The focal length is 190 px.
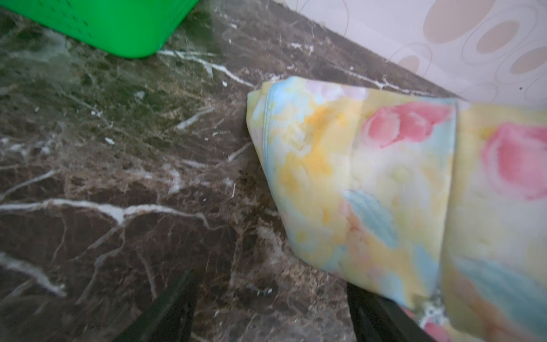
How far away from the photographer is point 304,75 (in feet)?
0.90

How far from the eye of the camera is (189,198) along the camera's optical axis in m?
0.16

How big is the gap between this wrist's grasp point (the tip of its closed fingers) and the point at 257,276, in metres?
0.06

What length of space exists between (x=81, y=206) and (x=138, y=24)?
0.14 metres

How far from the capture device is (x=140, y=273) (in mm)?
126

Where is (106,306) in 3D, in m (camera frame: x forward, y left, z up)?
(0.115, 0.099, -0.076)

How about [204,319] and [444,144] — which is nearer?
[444,144]

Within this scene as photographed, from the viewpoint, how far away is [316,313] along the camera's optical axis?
6.02 inches

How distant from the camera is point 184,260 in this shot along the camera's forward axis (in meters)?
0.14

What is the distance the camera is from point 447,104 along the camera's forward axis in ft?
0.27

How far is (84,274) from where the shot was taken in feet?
0.38

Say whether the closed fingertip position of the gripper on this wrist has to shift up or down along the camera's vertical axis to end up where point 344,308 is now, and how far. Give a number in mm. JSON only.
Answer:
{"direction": "down", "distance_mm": 58}

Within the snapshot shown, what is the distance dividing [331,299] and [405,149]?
137mm

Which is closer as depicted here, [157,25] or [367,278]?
[367,278]

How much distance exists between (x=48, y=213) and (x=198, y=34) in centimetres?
21.9

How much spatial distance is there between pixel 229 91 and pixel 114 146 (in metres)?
0.12

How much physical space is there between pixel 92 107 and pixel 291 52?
9.77 inches

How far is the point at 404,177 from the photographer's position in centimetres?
7.6

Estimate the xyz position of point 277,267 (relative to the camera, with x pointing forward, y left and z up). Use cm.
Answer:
(15.7, -0.5, -7.3)

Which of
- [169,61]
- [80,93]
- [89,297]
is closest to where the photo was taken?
[89,297]

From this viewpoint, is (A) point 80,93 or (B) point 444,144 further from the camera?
(A) point 80,93

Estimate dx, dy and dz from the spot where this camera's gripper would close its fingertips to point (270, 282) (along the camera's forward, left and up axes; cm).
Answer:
(5.7, 0.0, -3.1)

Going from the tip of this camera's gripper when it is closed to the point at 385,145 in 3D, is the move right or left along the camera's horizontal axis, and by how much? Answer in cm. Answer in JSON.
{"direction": "right", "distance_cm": 5.1}

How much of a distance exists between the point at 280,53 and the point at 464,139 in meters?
0.26

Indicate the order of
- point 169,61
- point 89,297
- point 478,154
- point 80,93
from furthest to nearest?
point 169,61
point 80,93
point 89,297
point 478,154

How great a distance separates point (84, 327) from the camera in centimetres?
10.9

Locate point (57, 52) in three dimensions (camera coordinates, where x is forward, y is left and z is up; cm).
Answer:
(16.6, 18.5, 9.7)
